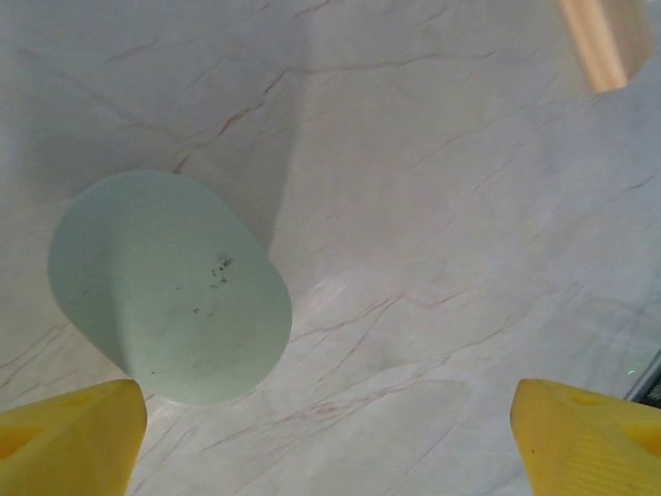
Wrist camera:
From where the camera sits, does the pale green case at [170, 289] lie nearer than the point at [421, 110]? yes
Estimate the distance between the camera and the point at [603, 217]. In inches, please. Looks like 8.3 in.
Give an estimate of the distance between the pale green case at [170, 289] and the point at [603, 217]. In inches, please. Around 8.6 in.
